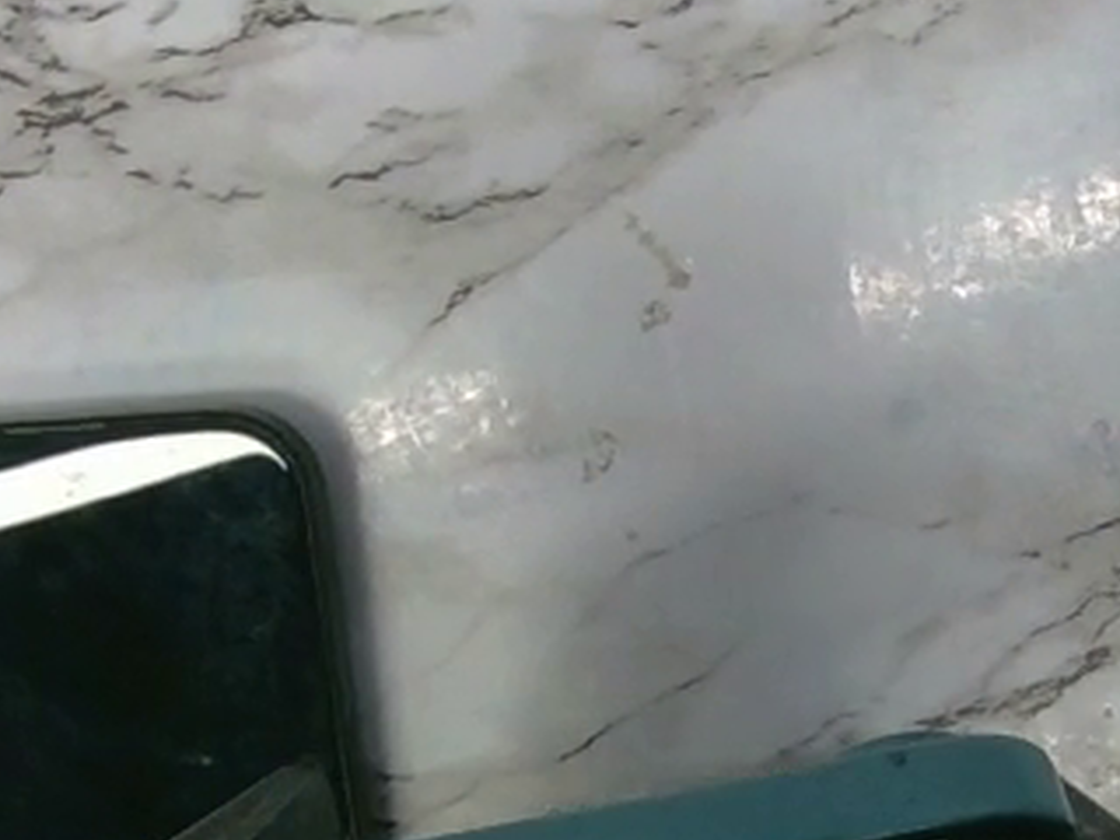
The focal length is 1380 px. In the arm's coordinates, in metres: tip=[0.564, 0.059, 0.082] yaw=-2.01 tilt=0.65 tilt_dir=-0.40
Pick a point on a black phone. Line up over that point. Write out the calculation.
Black phone: pixel (96, 617)
Where the gripper would land: (667, 798)
Offset right in the image ≈ -0.086 m
Offset up in the image ≈ 0.009 m
Image right, in the arm's axes = (cos(yaw), sin(yaw)) = (cos(-2.01), sin(-2.01)) = (-0.425, -0.905)
Image up, in the arm's axes = (-sin(yaw), cos(yaw)) = (0.905, -0.425)
Move = offset right * image right + offset up * image up = -0.086 * (-0.425, -0.905) + 0.009 * (0.905, -0.425) = (0.045, 0.074) m
New position = tip + move = (0.564, 0.059) + (0.045, 0.074) = (0.609, 0.133) m
Distance to move = sqrt(0.045^2 + 0.074^2) = 0.087 m
Lined up before moving (within 0.02 m)? 0.087 >= 0.02, so no
